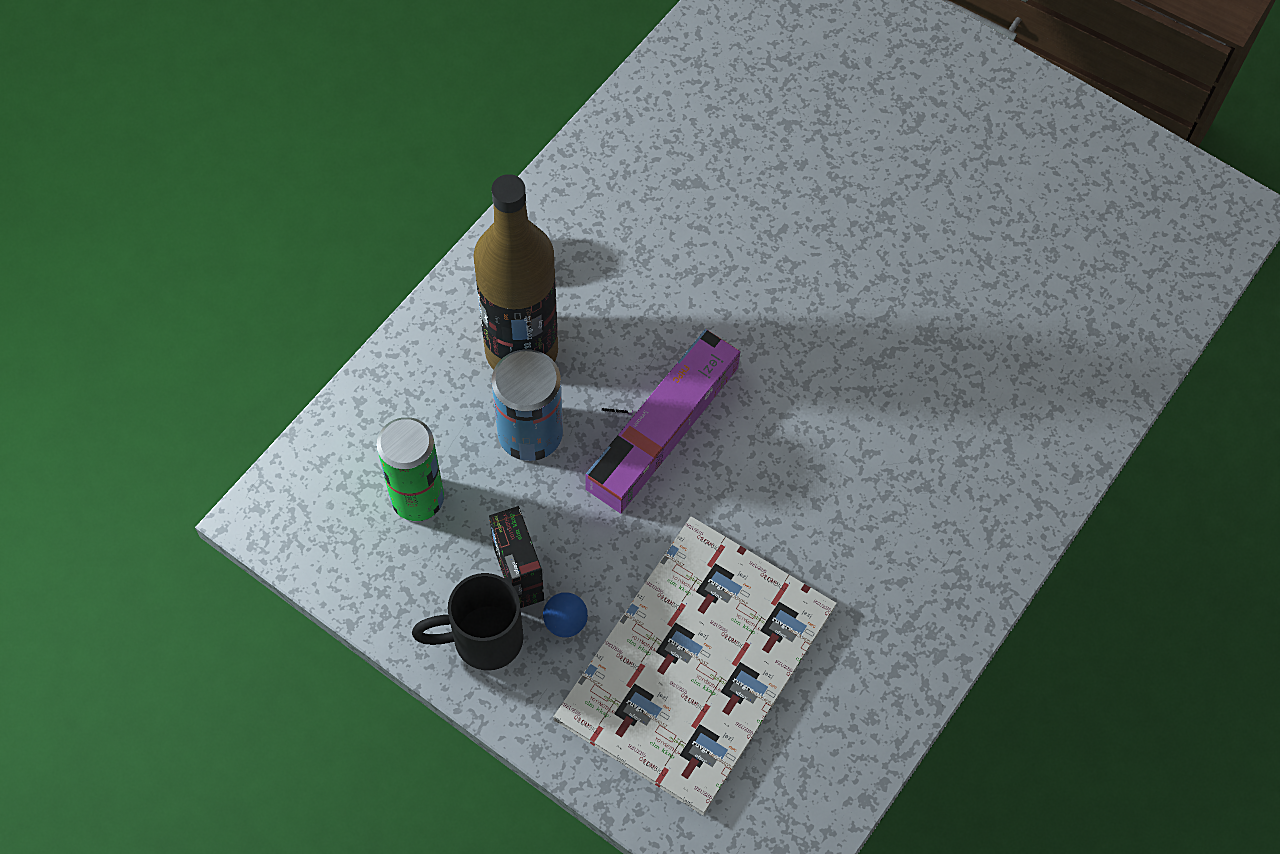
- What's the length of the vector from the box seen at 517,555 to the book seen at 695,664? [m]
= 0.20
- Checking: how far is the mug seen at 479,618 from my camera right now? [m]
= 1.78
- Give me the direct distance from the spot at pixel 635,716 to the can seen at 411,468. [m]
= 0.31
